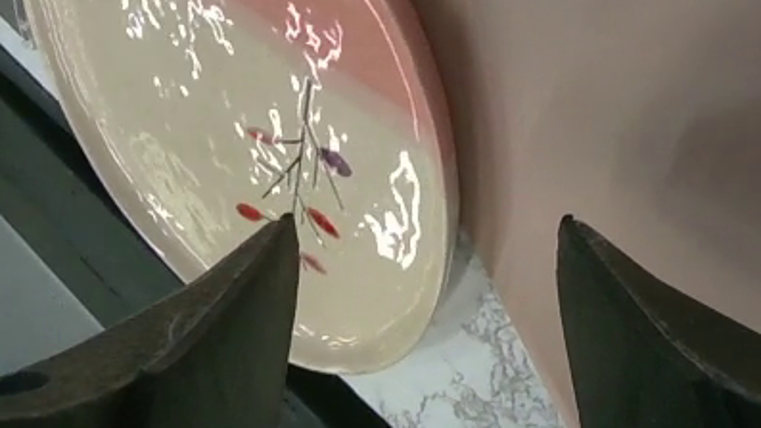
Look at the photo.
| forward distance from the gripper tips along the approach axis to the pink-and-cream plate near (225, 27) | 0.092m. |
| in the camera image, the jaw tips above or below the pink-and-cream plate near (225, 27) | Below. |
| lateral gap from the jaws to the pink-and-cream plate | Left: 0.062m. |
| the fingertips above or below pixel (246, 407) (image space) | Above. |
